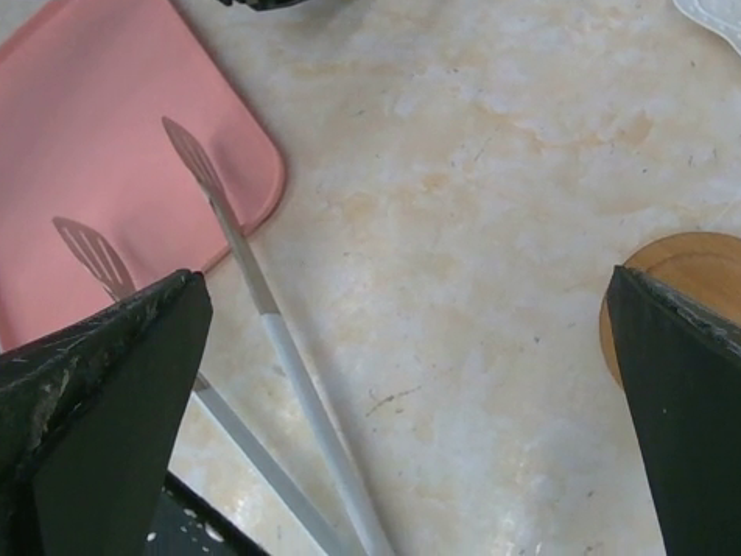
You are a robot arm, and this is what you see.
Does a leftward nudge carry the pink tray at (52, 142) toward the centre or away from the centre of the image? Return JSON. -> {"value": "away from the centre"}
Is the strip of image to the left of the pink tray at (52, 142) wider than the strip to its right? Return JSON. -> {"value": "no"}
